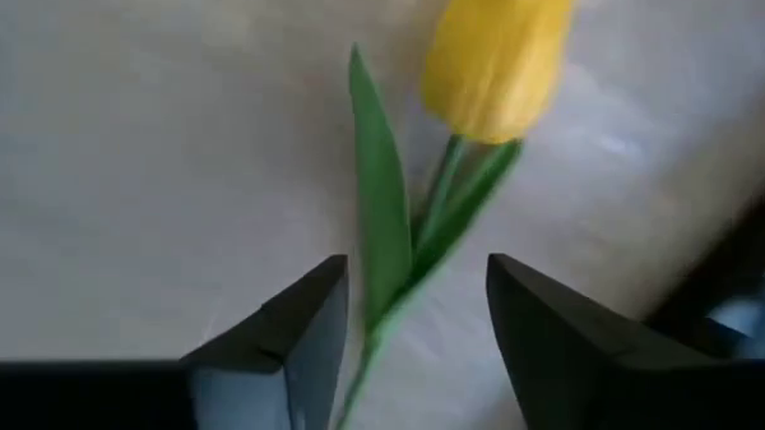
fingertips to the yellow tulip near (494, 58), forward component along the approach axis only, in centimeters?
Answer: 1.6 centimeters
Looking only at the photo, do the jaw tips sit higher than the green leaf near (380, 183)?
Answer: No
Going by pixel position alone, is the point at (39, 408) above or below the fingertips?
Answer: Below
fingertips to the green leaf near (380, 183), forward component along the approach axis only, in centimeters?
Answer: 4.4 centimeters
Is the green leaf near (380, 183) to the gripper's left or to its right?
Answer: Left
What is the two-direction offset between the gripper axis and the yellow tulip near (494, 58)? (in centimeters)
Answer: Right 1.8 centimeters, then up 5.3 centimeters
